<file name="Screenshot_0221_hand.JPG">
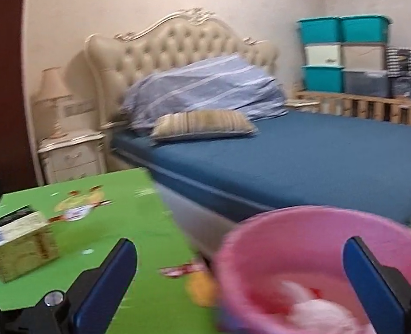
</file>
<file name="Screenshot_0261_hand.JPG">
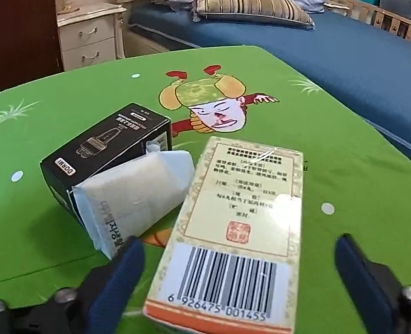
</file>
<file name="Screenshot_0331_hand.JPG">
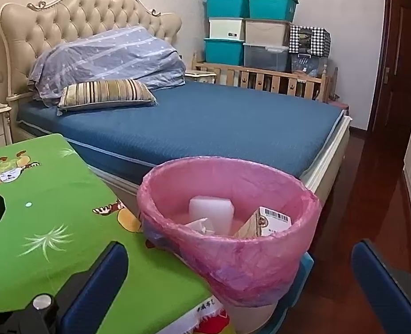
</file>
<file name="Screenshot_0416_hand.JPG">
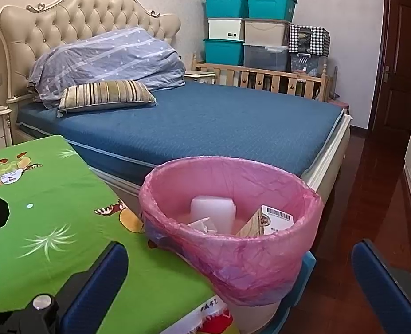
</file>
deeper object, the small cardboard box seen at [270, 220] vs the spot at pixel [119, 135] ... the spot at pixel [119, 135]
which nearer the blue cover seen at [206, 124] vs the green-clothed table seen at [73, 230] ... the green-clothed table
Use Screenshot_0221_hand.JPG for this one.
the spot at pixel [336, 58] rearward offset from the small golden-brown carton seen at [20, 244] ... 2557 mm
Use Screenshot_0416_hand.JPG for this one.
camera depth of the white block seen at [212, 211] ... 428 mm
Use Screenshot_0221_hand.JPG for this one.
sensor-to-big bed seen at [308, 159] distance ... 1004 mm
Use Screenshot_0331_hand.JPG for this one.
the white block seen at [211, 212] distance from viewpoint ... 428 mm
